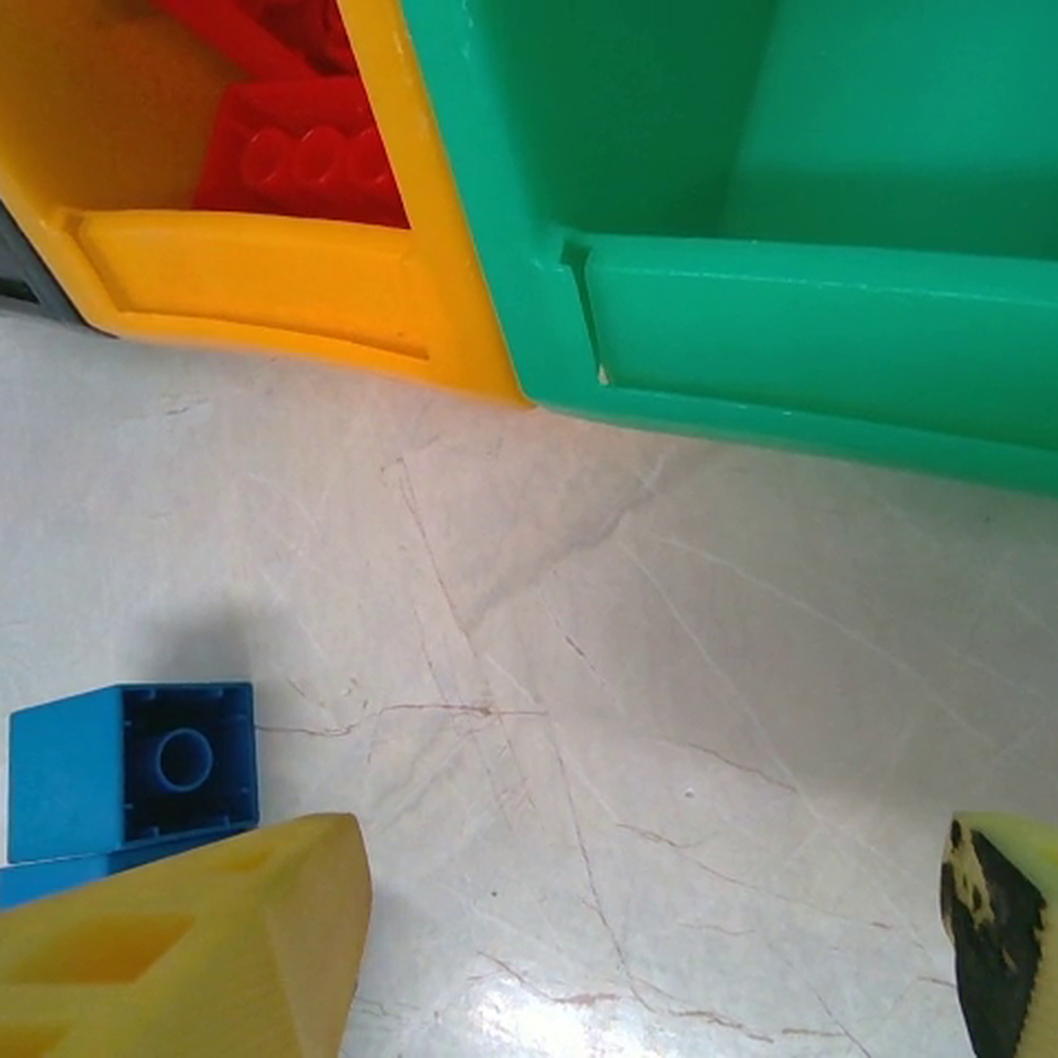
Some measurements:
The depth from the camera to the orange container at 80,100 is 17.1 centimetres.
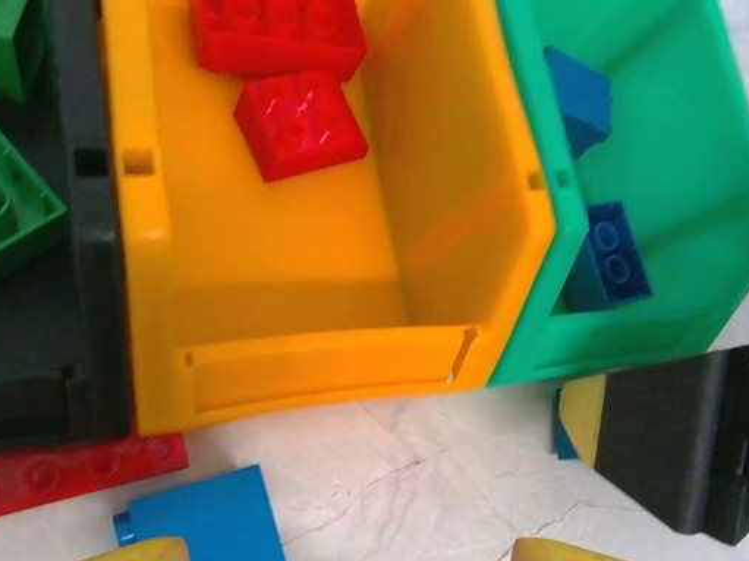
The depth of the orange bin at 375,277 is 23.5 centimetres.
